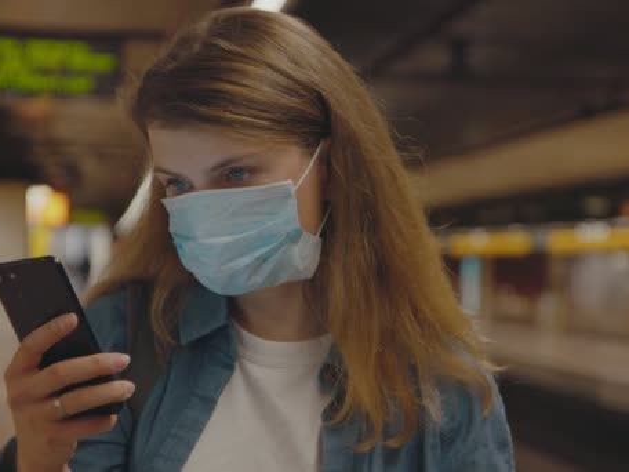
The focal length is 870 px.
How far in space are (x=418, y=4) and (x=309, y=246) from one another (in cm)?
514

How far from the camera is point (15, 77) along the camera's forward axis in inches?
218

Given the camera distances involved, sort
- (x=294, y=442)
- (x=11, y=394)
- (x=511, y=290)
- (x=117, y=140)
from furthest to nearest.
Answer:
(x=511, y=290), (x=117, y=140), (x=294, y=442), (x=11, y=394)

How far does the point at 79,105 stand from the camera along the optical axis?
412 inches

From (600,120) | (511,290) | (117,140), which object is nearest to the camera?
(600,120)

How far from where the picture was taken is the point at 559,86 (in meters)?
8.74

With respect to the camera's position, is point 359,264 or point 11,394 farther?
point 359,264

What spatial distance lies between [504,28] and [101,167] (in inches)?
482

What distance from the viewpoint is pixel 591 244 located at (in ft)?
72.7

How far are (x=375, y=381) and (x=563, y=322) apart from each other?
2487cm

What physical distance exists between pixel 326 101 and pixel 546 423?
10.9 metres

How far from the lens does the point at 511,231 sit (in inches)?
999

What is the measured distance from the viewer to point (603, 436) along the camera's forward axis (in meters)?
10.6

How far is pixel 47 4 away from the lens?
6874mm

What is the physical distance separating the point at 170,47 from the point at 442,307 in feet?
2.18

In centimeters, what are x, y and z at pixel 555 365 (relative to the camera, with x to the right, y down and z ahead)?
(459, 246, 1683)

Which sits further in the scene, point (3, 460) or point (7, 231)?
point (7, 231)

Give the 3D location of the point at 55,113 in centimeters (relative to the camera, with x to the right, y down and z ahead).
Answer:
(-321, -152, 1076)

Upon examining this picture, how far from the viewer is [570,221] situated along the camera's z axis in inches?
597

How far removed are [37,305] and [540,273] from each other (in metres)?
25.8

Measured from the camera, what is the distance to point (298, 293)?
1.58 m

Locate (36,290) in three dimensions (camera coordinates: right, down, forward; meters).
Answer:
(-0.40, 0.08, 1.23)

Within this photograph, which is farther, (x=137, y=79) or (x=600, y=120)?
(x=600, y=120)
